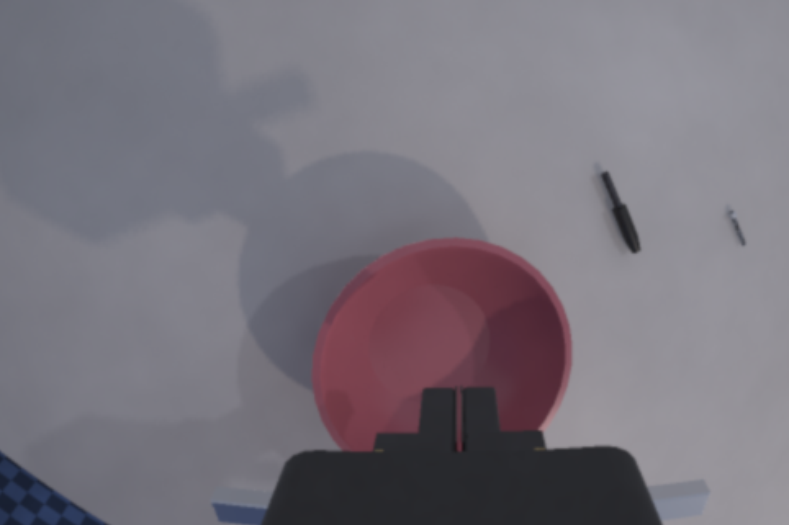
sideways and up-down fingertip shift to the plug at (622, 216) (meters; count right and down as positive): (+0.076, -0.039)
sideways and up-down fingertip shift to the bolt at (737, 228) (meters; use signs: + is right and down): (+0.152, -0.029)
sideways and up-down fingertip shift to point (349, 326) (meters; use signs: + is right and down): (-0.042, -0.005)
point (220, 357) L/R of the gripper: left
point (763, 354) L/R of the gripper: right
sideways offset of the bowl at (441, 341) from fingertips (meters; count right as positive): -0.007
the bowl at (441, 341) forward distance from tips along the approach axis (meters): 0.058
